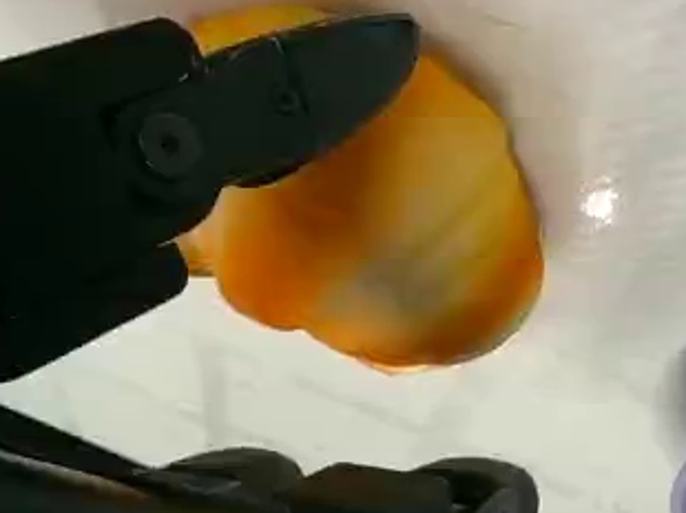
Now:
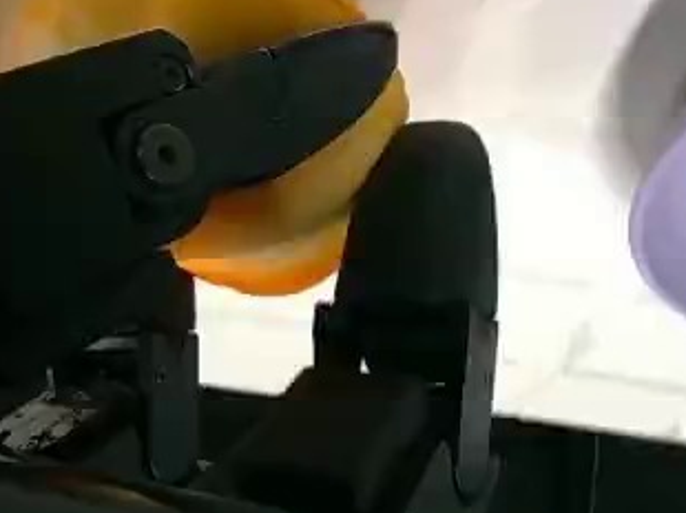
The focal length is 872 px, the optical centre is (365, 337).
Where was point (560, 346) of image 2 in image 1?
out of view
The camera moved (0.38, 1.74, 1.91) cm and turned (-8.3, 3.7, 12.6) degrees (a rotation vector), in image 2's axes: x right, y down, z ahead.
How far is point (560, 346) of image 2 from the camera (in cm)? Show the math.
Same point in image 1: out of view, so can't triangulate
Depth ≈ 35.6 cm
